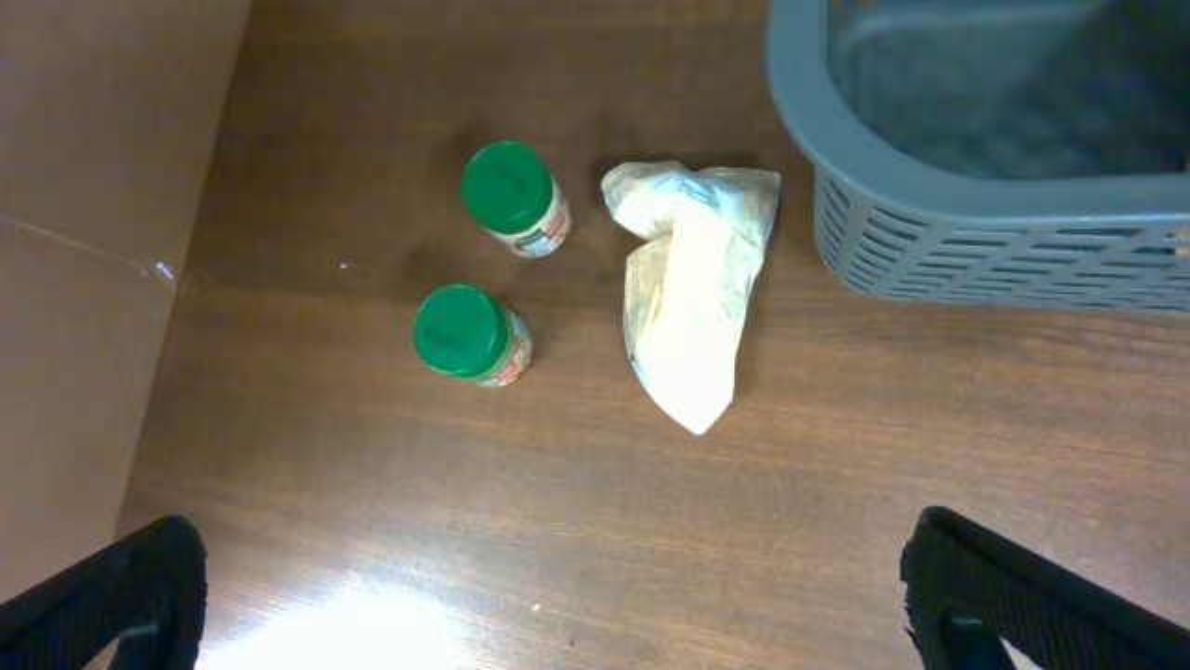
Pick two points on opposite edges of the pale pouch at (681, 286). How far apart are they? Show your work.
True size ≈ 17.8 cm
Opposite edges: (670, 415), (691, 174)
Size in the image = √((691 - 670)² + (415 - 174)²) = 242 px
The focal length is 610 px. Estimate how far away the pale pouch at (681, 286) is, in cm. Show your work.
Distance = focal length · true size / size in the image = 610 · 17.8 / 242 = 44.9 cm
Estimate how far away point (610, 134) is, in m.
0.528
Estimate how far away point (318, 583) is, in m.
0.508
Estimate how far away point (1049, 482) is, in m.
0.399
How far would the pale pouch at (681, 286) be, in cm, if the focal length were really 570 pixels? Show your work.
Distance = focal length · true size / size in the image = 570 · 17.8 / 242 = 41.9 cm
